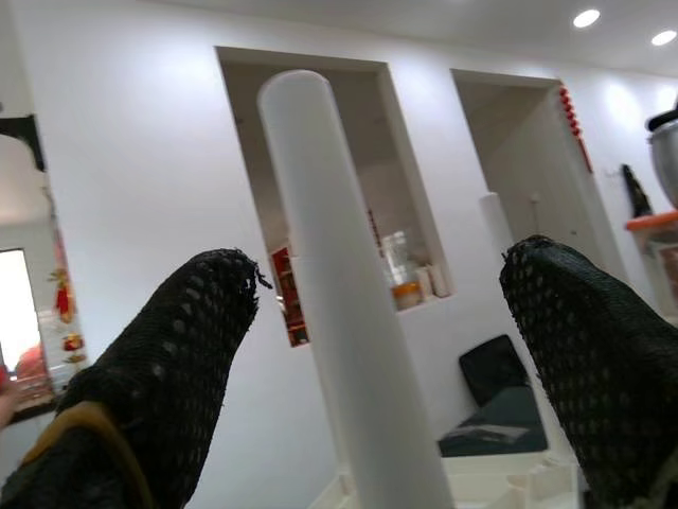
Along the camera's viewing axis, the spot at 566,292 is 0.07 meters out.
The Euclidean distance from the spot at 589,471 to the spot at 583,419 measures 0.01 meters.
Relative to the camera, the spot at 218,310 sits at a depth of 0.08 meters.
